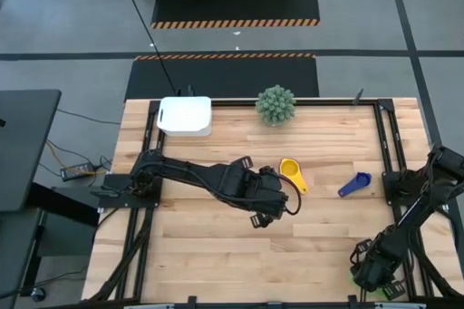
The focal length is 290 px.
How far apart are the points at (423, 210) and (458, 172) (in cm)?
11.5
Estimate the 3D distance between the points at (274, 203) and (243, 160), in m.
0.184
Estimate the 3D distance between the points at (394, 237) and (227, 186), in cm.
44.3
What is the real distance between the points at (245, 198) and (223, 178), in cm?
6.8
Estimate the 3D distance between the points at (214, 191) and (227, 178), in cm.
3.9
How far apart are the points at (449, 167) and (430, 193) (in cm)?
7.8
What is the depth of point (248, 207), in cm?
59.5
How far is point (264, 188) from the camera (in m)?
0.631
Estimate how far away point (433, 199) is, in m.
0.646
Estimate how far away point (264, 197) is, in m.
0.602
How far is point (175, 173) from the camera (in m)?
0.603
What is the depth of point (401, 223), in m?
0.695
